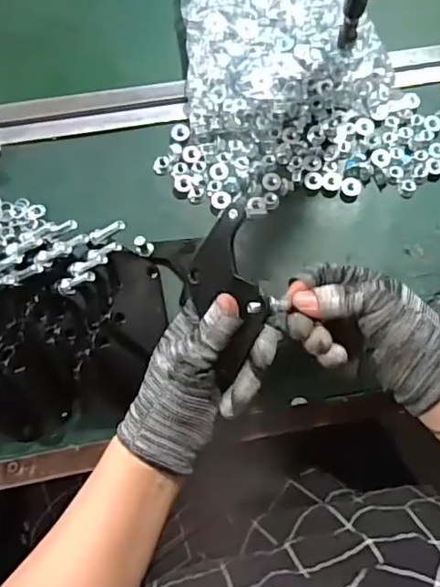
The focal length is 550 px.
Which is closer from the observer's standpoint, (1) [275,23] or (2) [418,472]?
(1) [275,23]

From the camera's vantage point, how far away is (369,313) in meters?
0.369

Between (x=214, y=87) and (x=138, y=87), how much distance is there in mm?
76

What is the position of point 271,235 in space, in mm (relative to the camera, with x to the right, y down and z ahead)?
(46, -53, 481)

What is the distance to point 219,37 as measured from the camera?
0.478m

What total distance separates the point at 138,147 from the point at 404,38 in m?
0.763

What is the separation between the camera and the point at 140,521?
0.381 meters

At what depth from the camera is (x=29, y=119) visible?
1.646 ft

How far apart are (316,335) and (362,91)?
0.812 ft

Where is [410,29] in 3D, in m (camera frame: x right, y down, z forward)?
(0.365, -0.508, 0.991)

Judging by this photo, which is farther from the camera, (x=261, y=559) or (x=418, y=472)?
(x=418, y=472)

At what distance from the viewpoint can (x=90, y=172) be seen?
49.4cm

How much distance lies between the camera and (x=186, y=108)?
1.624 ft

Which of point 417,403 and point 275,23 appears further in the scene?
point 275,23

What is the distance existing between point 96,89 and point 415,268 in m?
0.341

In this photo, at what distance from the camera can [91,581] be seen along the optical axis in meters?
0.356

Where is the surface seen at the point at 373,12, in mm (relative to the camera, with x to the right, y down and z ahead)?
(292, -538, 986)

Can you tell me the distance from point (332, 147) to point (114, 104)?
0.208 meters

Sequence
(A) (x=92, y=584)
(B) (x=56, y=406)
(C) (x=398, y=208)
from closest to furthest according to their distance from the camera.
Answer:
(A) (x=92, y=584) < (B) (x=56, y=406) < (C) (x=398, y=208)

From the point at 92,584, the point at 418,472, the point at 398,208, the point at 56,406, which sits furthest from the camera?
the point at 418,472

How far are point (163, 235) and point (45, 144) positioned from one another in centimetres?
14.2

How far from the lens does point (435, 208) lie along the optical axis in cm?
48.3

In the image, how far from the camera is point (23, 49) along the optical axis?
51.8 cm
